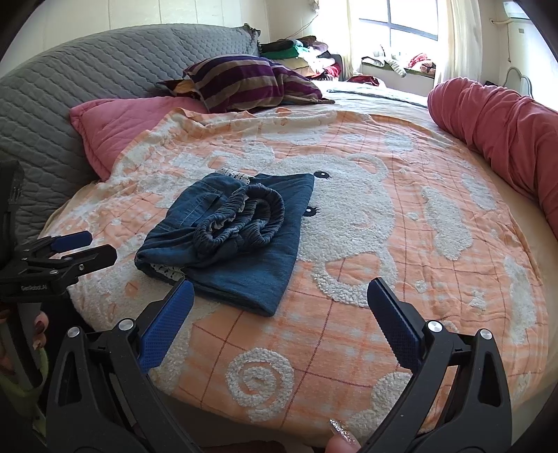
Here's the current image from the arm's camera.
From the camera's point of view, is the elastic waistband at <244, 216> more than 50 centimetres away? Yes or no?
no
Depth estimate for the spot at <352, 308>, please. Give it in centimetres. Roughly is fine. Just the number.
19
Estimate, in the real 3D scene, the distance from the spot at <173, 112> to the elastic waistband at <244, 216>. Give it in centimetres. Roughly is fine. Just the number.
59
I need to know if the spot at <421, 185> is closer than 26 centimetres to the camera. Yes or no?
no
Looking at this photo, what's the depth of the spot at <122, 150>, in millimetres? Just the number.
462
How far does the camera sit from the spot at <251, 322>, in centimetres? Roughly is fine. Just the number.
19
